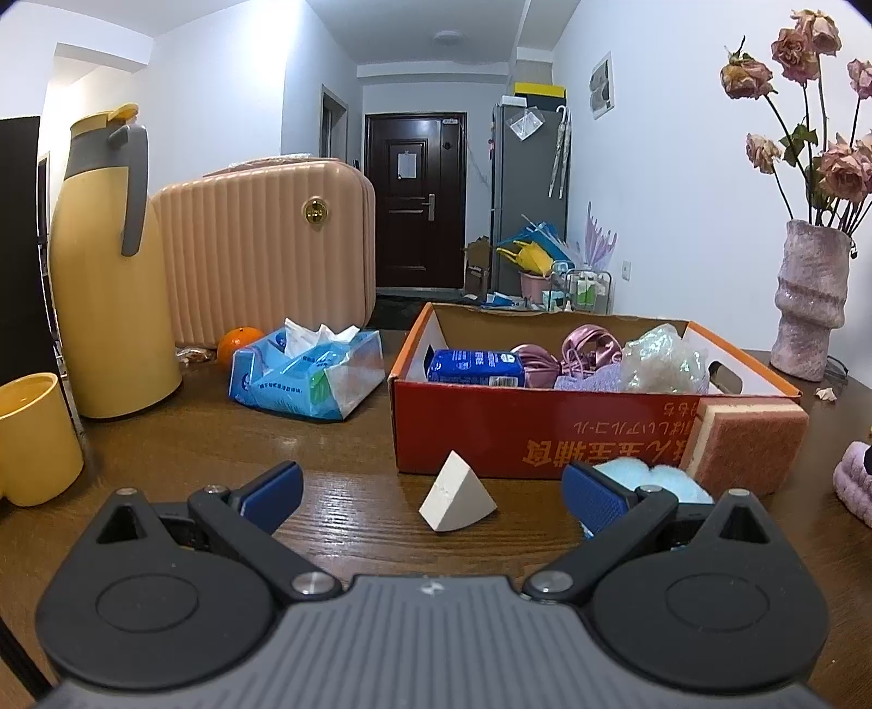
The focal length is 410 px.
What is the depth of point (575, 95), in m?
2.26
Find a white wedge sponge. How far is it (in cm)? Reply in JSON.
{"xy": [455, 494], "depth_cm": 21.4}
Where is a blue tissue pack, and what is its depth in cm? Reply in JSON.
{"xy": [474, 366], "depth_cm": 30.9}
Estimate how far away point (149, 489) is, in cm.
23.1
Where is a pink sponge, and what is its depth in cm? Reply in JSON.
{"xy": [747, 445], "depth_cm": 20.6}
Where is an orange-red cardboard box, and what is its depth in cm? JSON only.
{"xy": [545, 431], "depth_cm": 25.1}
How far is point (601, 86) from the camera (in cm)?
171.1
